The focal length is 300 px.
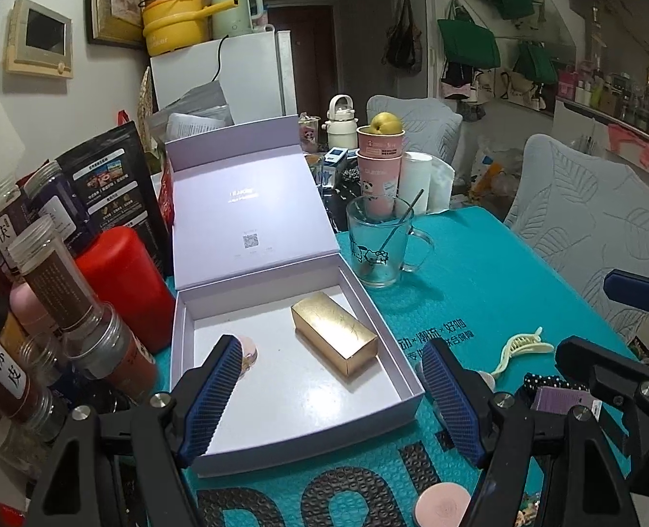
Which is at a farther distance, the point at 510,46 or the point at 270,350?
the point at 510,46

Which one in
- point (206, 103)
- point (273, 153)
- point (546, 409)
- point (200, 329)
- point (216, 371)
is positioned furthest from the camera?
point (206, 103)

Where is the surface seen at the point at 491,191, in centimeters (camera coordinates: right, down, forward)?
(118.2, -51.2, 182.6)

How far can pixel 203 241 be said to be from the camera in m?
0.38

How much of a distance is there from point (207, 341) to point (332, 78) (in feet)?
12.76

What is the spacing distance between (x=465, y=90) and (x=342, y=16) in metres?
2.29

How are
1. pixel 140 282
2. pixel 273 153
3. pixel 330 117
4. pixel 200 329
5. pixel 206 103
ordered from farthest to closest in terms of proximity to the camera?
pixel 330 117, pixel 206 103, pixel 273 153, pixel 200 329, pixel 140 282

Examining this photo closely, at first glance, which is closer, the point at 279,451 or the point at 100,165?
the point at 279,451

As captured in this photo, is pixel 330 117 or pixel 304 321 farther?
pixel 330 117

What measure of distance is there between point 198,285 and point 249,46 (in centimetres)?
89.5

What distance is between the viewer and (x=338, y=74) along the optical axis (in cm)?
327.7

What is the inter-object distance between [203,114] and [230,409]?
561 millimetres

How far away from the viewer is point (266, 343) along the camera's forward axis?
1.126 ft

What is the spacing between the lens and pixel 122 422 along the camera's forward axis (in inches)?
2.50

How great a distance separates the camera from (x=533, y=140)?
1.566ft

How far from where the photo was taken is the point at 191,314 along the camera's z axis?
0.37 meters

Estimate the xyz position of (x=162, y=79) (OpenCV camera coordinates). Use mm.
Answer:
(-557, -628, 763)

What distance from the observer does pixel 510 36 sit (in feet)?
4.68

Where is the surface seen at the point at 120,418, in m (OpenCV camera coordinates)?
(-0.062, 0.047, 0.065)

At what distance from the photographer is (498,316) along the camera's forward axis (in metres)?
0.34

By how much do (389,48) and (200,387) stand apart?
2475 mm

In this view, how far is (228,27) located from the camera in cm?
75.0

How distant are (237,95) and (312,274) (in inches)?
32.92
